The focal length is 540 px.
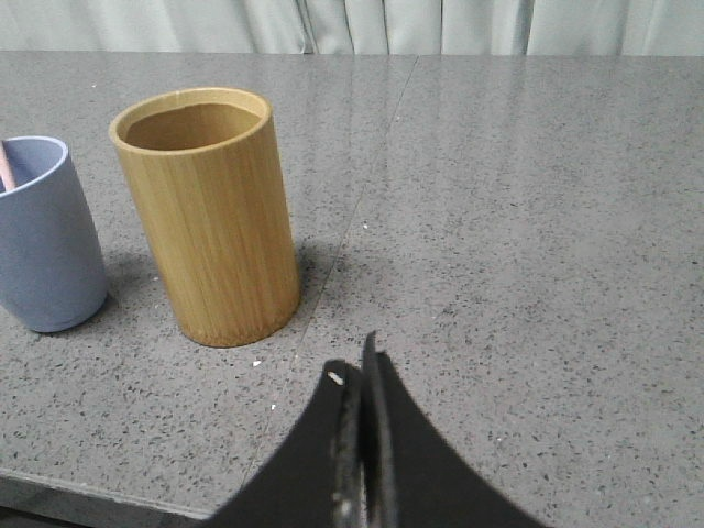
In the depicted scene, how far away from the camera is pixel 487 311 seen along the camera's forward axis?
1.095 feet

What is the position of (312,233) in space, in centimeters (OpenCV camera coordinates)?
(-2.7, -1.3, 41.5)

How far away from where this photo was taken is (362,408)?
0.10 meters

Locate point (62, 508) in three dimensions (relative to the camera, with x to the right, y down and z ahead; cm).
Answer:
(-13.8, 12.4, 26.2)

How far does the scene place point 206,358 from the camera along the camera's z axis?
0.32 m

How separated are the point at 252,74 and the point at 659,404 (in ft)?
1.98

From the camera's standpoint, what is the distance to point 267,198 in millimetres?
285

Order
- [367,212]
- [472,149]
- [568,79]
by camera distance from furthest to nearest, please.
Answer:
[568,79], [472,149], [367,212]

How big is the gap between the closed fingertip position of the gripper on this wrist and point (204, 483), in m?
0.17

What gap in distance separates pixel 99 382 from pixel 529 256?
0.927 ft

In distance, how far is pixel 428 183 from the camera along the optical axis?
46.3 cm

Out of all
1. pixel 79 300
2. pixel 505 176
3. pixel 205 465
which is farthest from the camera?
pixel 505 176

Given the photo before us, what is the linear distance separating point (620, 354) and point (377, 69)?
1.632 feet

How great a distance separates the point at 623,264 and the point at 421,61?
1.436ft

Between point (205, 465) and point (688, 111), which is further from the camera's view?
point (688, 111)

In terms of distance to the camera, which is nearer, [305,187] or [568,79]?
[305,187]

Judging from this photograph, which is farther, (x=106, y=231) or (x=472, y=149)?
(x=472, y=149)

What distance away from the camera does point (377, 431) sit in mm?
84

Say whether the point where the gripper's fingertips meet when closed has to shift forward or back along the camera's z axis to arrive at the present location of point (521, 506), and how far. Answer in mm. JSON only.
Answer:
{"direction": "forward", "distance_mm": 121}

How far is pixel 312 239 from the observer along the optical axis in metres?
0.41

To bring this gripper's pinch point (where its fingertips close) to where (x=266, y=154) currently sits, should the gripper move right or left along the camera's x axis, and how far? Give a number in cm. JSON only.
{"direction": "left", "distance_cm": 4.5}

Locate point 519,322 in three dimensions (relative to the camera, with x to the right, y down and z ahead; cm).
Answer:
(10.2, 4.3, 32.5)

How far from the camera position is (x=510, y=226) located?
405 millimetres

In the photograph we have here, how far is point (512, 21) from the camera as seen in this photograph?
2.233ft

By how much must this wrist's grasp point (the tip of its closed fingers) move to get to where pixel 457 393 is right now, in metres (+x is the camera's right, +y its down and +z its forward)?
(0.054, 0.043, 0.171)

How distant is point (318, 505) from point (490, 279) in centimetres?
30.9

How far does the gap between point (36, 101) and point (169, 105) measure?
1.572ft
